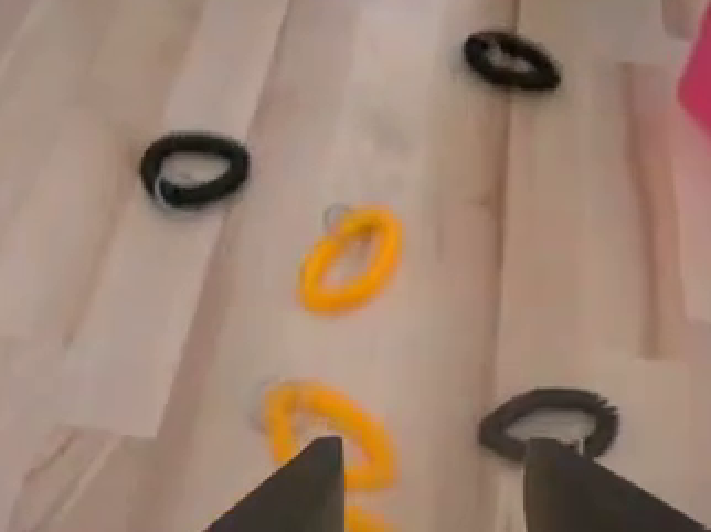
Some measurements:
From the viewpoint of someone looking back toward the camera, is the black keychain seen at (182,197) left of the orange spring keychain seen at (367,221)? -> no
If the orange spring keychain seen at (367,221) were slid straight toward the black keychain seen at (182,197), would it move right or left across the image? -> left
